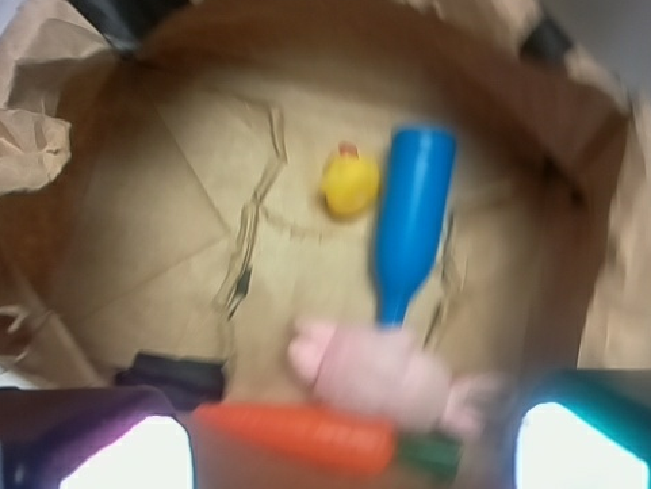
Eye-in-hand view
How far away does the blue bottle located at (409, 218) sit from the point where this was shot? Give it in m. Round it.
0.21m or so.

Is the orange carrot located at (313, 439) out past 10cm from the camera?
Yes.

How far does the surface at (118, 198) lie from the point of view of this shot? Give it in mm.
The depth is 225mm.

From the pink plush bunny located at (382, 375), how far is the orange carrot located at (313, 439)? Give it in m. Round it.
About 0.04m, straight-line.

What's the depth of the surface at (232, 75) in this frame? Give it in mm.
The surface at (232, 75) sits about 235mm away.

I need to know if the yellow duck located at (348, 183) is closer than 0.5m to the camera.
Yes.

